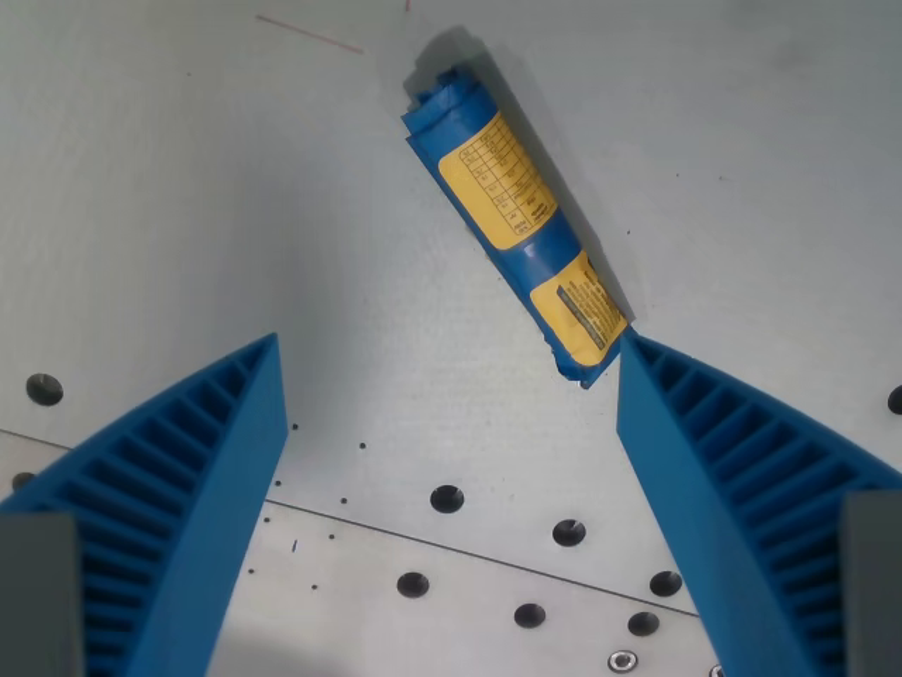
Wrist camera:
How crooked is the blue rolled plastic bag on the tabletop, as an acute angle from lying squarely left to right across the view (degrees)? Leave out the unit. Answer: 57
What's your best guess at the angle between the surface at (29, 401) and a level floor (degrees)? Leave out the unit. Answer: 0
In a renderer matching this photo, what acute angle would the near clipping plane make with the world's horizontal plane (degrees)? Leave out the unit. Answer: 25
